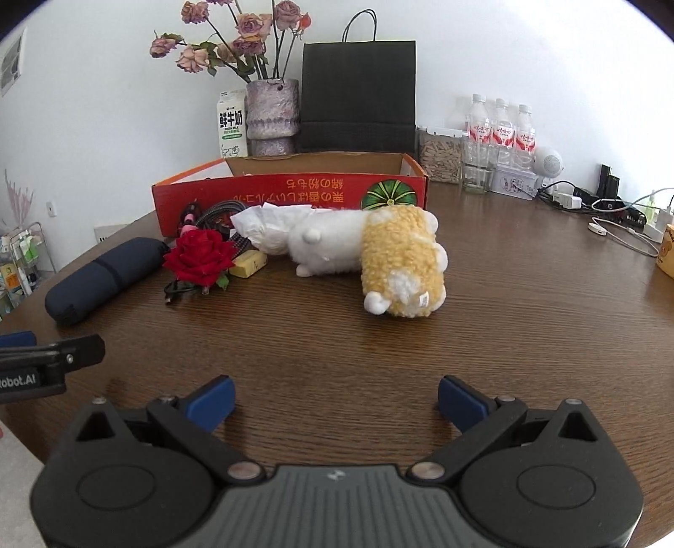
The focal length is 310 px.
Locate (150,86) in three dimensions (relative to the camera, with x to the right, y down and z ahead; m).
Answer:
(-0.591, -0.689, 0.676)

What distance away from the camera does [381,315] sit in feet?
0.70

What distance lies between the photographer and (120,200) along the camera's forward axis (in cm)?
91.6

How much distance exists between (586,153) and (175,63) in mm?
1198

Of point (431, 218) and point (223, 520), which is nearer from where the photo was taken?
point (223, 520)

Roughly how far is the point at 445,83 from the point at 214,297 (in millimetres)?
722

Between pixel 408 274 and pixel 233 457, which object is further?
pixel 408 274

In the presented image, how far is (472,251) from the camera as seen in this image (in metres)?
0.31

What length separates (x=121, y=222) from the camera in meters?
0.97

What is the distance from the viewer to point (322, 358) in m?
0.18

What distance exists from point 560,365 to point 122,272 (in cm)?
36.0

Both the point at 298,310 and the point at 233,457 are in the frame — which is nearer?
the point at 233,457

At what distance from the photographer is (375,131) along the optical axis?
59.2cm

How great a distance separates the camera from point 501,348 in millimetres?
184

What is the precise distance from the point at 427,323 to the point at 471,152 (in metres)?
0.53

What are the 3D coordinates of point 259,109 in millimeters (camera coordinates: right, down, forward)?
(-176, -440, 592)

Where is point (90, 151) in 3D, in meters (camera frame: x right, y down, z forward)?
(-0.952, -0.591, 0.815)

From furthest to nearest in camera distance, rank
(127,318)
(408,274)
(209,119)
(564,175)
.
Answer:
1. (209,119)
2. (564,175)
3. (127,318)
4. (408,274)

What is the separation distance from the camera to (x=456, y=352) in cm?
18.2

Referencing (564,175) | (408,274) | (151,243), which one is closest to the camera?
(408,274)

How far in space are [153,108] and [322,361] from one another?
3.349 feet

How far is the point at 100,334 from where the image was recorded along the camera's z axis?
19.6cm

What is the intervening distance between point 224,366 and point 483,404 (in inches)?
5.58
